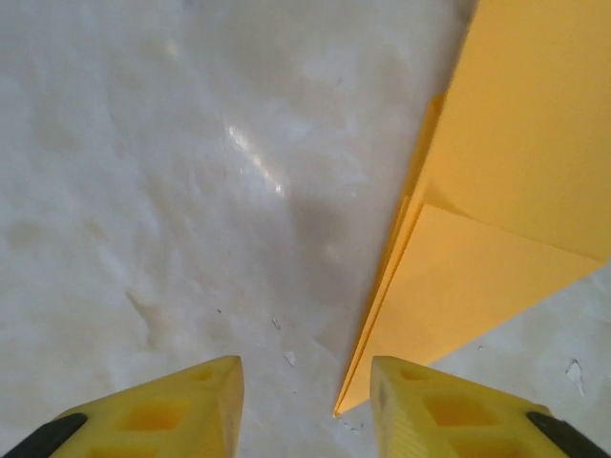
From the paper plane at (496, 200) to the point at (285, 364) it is 4 inches.
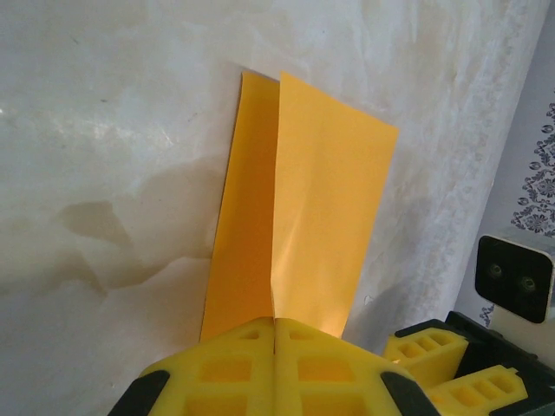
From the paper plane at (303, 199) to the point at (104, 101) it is 3 inches.
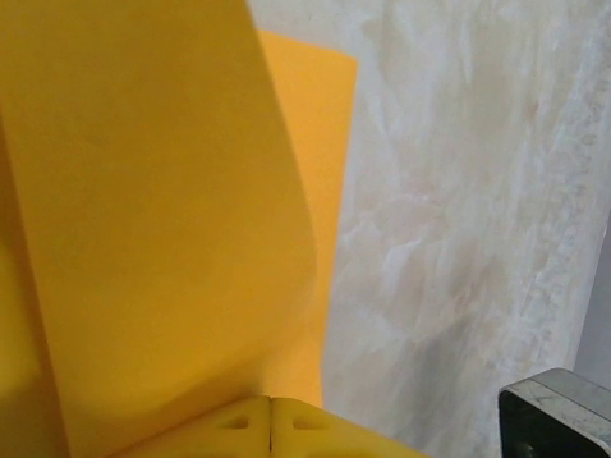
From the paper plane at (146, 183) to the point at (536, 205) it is 9 inches.
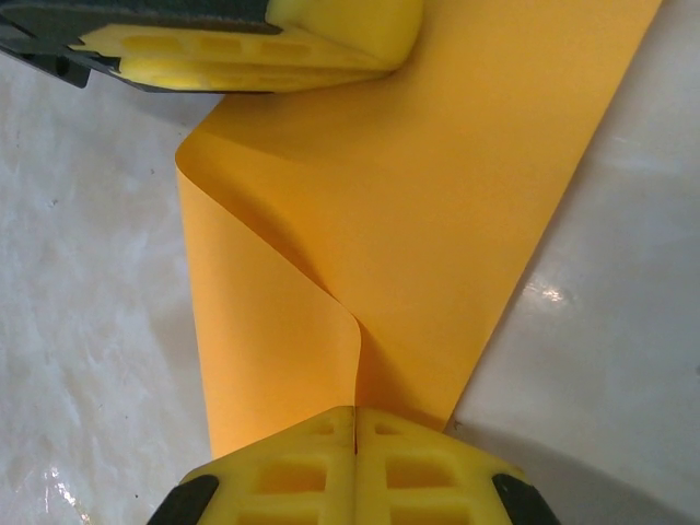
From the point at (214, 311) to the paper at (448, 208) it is 3 inches.
